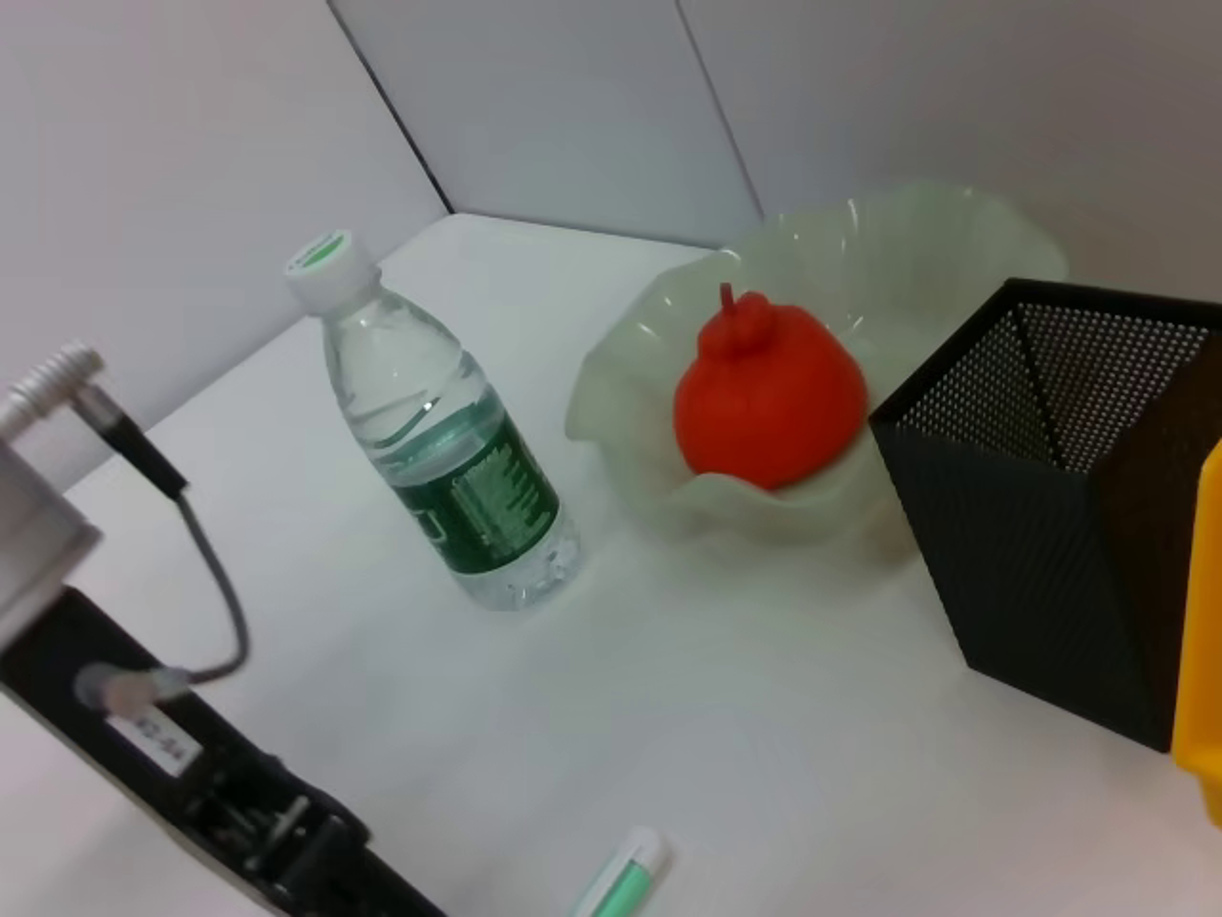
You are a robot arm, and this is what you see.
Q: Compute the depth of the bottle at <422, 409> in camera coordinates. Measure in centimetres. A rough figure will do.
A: roughly 46 centimetres
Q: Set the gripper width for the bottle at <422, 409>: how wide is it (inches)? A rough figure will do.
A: roughly 2 inches
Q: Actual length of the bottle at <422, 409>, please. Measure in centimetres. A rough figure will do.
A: roughly 18 centimetres
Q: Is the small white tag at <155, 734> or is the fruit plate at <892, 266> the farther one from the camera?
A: the fruit plate
